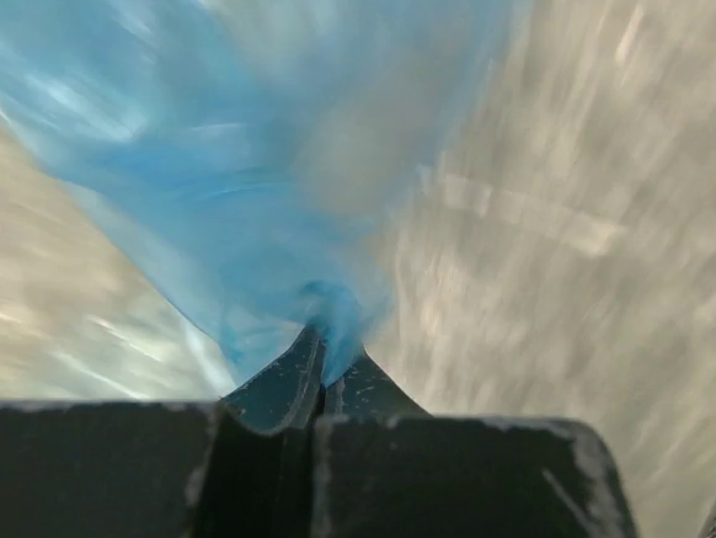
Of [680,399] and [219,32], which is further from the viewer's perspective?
[680,399]

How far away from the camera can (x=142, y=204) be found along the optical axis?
0.688 ft

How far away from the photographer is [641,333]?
0.232m

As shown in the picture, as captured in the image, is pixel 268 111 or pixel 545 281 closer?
pixel 268 111

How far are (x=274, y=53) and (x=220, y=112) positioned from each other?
3.4 centimetres

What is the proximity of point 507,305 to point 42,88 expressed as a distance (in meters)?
0.224

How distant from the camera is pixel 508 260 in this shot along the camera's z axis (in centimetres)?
22.2

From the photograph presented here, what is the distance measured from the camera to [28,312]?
0.706ft

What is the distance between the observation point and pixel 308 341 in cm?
11.6

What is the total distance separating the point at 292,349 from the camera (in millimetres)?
111

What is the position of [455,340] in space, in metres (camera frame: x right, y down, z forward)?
(0.046, 0.034, 0.228)

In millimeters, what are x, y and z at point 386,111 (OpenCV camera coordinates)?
(12, -68, 208)

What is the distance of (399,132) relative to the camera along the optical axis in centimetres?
21.0

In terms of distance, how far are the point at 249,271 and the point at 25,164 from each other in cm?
10.6

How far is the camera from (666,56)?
0.210 metres

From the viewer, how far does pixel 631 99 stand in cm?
21.2

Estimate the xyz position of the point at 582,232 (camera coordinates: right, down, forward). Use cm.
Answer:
(10.4, -1.7, 22.2)

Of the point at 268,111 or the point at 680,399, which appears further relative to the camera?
the point at 680,399

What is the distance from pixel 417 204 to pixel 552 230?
6.4cm

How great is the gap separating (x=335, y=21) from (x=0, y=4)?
0.135 m

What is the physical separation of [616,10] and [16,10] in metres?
0.250
